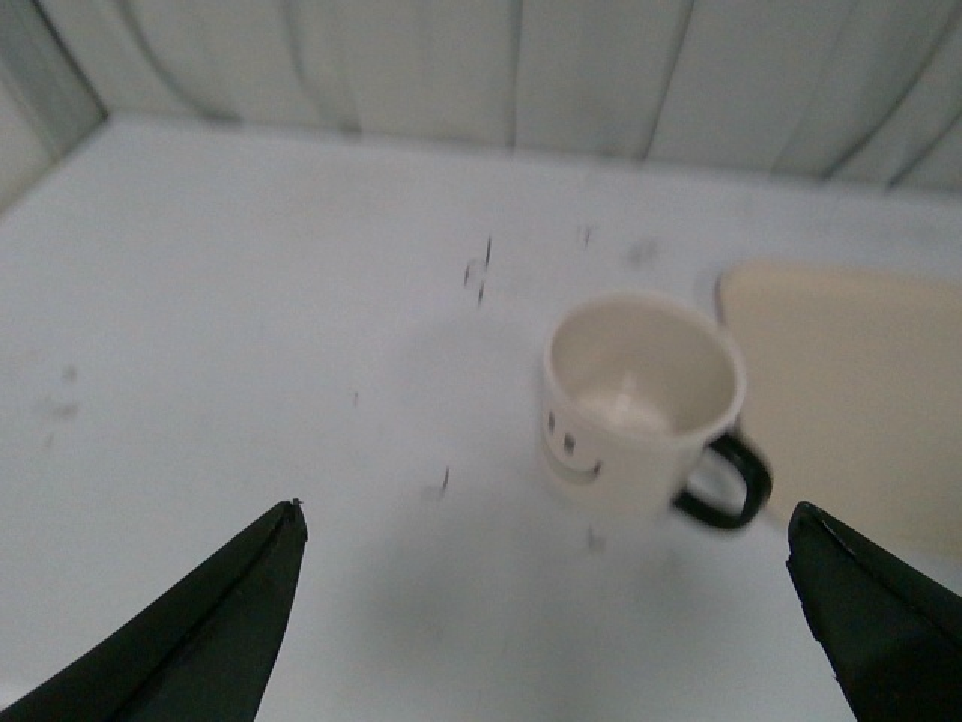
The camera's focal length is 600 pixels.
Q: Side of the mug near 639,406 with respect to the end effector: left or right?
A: right
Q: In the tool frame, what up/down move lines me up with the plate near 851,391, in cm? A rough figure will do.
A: down: 13 centimetres
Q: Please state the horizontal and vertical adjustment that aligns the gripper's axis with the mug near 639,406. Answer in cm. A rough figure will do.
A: right: 9 centimetres, down: 13 centimetres
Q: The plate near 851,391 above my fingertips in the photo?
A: yes
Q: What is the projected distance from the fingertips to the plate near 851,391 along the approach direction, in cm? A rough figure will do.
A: 24 centimetres
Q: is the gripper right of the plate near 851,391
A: no
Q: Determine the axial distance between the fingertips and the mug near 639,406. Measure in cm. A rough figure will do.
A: 23 centimetres
